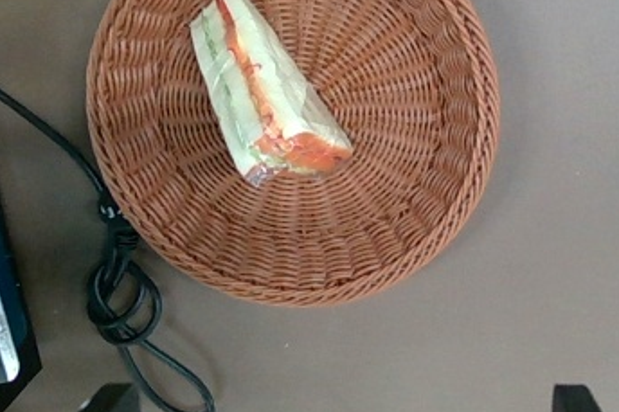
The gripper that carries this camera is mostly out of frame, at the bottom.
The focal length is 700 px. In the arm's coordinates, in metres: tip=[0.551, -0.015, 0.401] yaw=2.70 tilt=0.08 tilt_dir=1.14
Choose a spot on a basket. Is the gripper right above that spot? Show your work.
Basket: at (407, 119)
Spot straight below the gripper: (384, 118)
Offset right in the picture ≈ 0.018 m
Offset up in the picture ≈ -0.001 m
Picture right, in the arm's axes = (cos(yaw), sin(yaw)) = (cos(2.70), sin(2.70)) = (-0.904, 0.427)
Picture up, in the arm's axes = (-sin(yaw), cos(yaw)) = (-0.427, -0.904)
Move = offset right · picture right + offset up · picture up = 0.018 · (-0.904, 0.427) + (-0.001) · (-0.427, -0.904) = (-0.016, 0.009) m
Target = tip + move = (0.551, -0.015) + (-0.016, 0.009) = (0.535, -0.006) m
Length of the move = √((-0.016)² + 0.009²) = 0.018 m
Lined up (within 0.02 m)? 0.018 < 0.02, so yes
